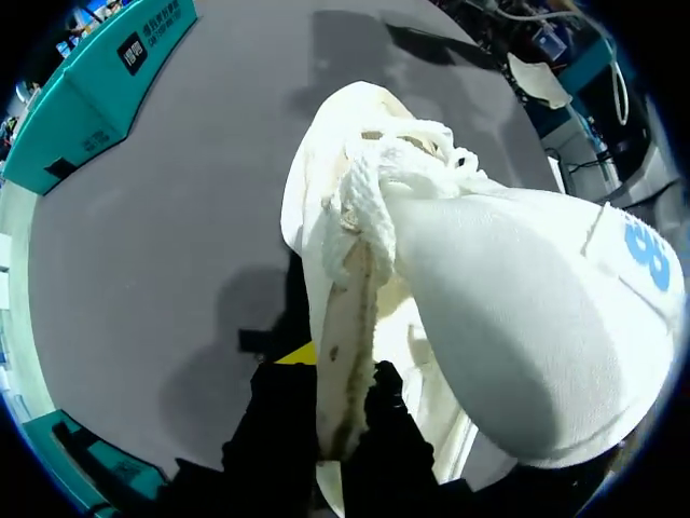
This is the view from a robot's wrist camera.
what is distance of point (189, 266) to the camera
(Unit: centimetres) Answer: Roughly 15.1 centimetres.
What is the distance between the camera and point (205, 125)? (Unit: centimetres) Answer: Roughly 16.6 centimetres.
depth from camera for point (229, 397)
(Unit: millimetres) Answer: Roughly 142 millimetres.
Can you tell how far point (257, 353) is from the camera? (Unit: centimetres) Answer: Roughly 15.0 centimetres.
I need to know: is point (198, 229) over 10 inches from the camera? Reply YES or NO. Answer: NO.
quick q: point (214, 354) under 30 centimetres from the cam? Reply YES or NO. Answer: YES.
